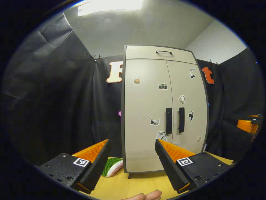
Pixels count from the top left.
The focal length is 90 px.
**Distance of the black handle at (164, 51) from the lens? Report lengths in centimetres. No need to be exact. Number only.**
49

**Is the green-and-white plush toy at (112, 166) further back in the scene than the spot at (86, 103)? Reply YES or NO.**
NO

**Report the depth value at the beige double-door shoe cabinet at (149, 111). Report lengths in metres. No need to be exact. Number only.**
0.42

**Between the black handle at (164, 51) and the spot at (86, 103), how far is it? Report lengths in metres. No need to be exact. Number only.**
0.82

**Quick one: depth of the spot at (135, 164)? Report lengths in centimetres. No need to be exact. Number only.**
38

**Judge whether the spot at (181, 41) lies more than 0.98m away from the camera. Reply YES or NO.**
YES

